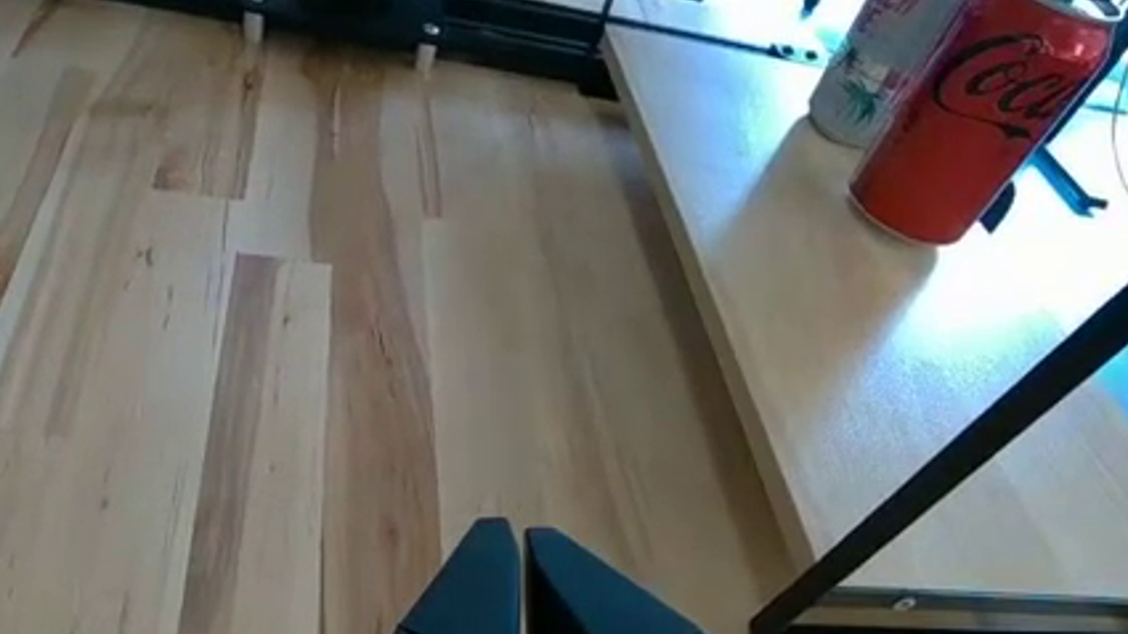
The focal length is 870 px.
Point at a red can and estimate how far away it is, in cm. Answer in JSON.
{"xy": [1020, 51], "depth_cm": 38.1}
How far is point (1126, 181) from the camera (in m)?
2.736
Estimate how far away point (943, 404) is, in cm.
36.5
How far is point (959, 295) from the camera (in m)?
0.427
